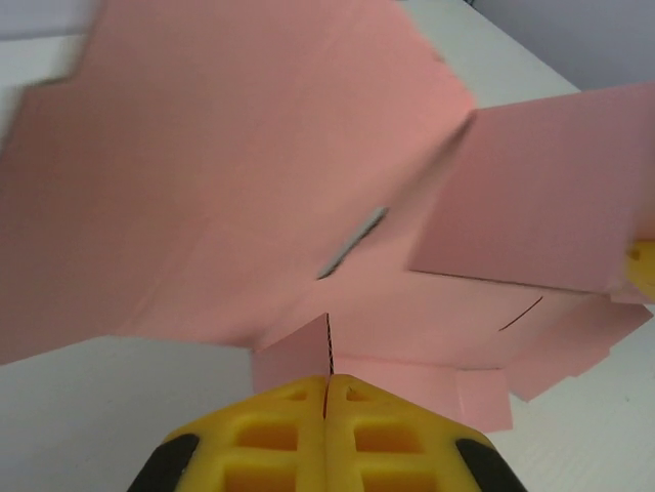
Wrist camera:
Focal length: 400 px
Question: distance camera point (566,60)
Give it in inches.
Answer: 23.5 inches

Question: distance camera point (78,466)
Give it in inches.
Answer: 7.9 inches

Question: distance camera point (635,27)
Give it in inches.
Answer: 20.6 inches

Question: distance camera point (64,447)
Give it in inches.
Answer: 8.1 inches

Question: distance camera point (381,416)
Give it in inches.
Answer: 2.8 inches

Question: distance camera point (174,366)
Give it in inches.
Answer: 9.4 inches

